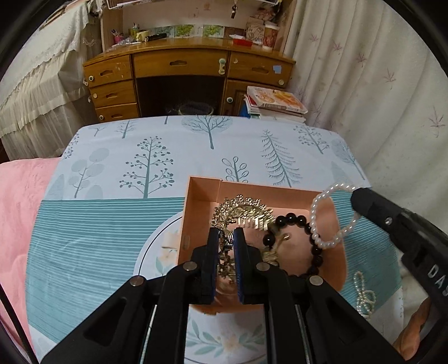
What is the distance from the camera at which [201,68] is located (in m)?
0.707

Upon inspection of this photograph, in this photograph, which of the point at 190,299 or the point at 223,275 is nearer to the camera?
the point at 190,299

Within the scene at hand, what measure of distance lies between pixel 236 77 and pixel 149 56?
472 mm

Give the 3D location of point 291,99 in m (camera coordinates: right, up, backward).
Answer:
(0.325, 0.428, -0.683)

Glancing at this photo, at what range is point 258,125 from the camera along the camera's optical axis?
33.1 centimetres

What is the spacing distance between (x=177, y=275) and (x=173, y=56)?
3.039ft

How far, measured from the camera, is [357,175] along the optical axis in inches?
11.47

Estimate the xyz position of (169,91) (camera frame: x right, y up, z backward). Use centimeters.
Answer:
(-38.7, 71.3, -105.7)

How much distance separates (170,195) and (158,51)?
82.7 centimetres

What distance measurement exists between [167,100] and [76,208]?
1173 mm

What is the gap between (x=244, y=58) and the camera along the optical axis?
665mm

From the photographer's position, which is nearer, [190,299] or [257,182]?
[190,299]

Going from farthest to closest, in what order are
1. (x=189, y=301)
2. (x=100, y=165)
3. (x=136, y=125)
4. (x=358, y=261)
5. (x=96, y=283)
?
(x=136, y=125) > (x=100, y=165) > (x=358, y=261) > (x=96, y=283) > (x=189, y=301)

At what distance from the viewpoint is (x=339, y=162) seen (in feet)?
1.000

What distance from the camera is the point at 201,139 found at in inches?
11.29

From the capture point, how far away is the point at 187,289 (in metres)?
0.066

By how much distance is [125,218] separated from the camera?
0.194 meters
